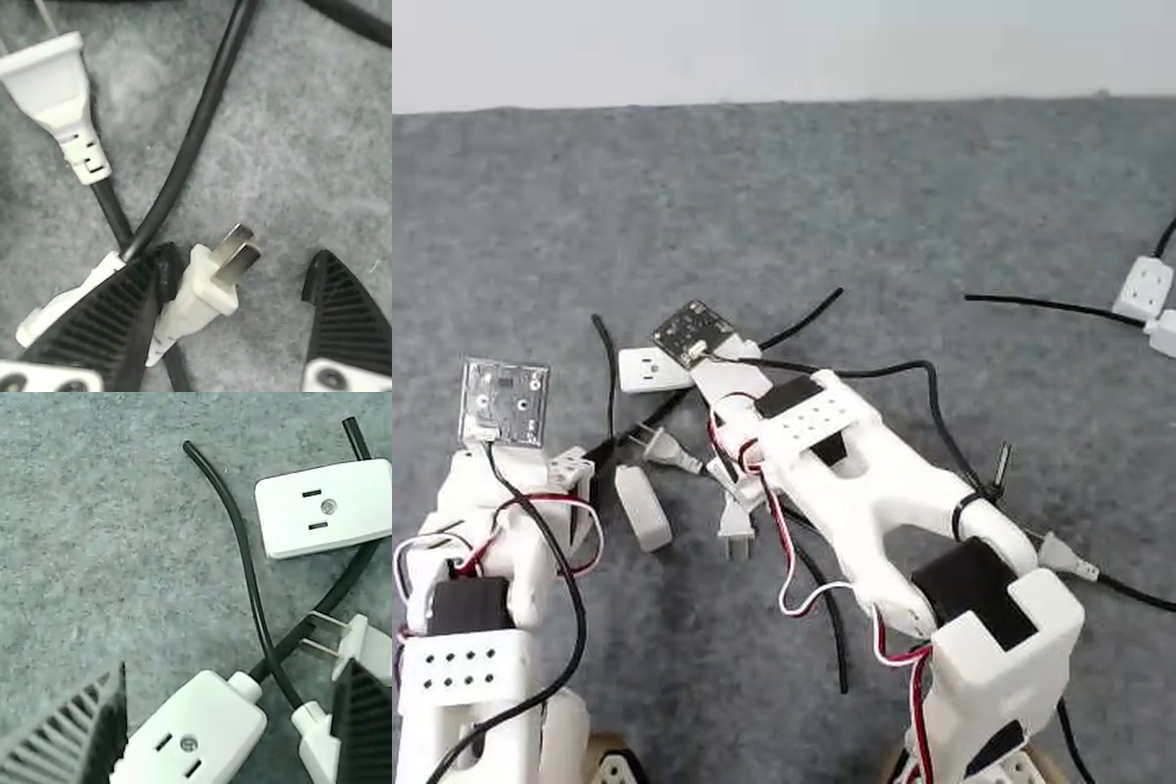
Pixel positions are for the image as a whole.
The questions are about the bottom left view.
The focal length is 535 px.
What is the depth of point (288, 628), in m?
0.200
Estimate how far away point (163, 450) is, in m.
0.244
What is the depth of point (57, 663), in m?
0.204
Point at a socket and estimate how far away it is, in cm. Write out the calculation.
Position in the image: (188, 755)
Opposite edges: (152, 716), (230, 781)
Size in pixels = √((230 − 152)² + (781 − 716)²) = 102 px
Actual size ≈ 3.1 cm
Depth = focal length × actual size ÷ size in pixels = 535 × 3.1 ÷ 102 = 16.3 cm
